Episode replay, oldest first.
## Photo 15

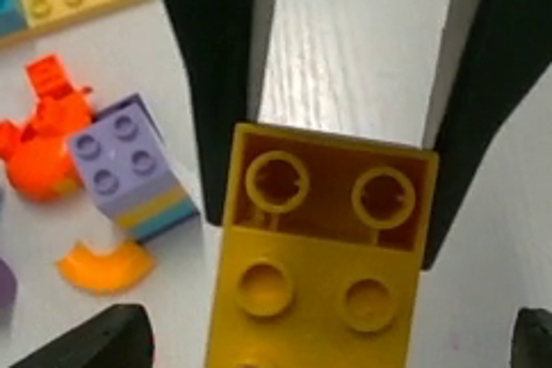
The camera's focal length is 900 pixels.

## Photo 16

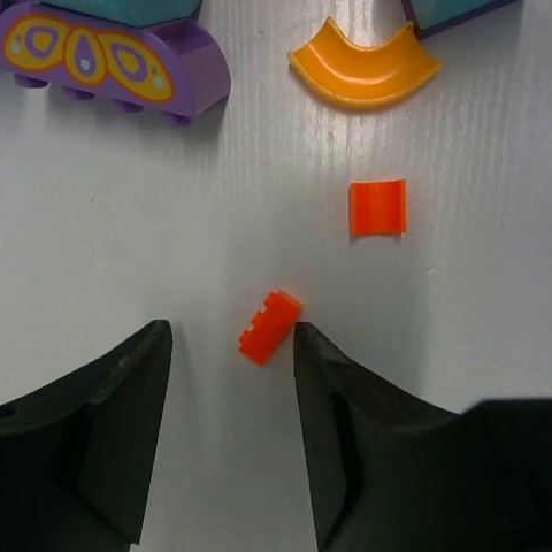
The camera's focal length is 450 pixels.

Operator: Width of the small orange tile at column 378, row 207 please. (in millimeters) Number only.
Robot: 17
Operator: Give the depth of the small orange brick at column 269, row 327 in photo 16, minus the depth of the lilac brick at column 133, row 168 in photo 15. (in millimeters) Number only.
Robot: -189
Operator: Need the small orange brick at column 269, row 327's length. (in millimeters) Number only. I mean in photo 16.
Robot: 26
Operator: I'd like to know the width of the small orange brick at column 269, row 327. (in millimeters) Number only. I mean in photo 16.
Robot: 13
